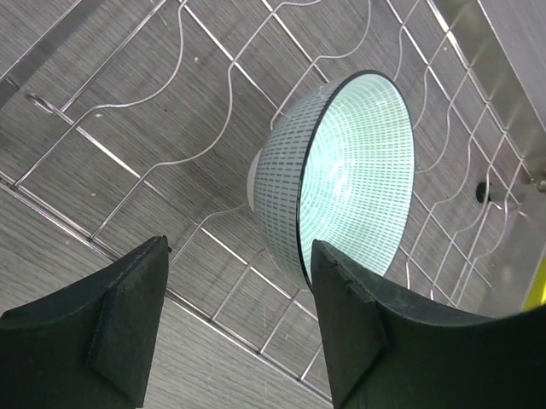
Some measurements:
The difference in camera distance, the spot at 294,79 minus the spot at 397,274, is -2.8 inches.
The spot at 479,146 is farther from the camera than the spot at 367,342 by 13.2 inches.
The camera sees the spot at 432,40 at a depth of 14.4 inches.
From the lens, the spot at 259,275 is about 10.5 inches away.
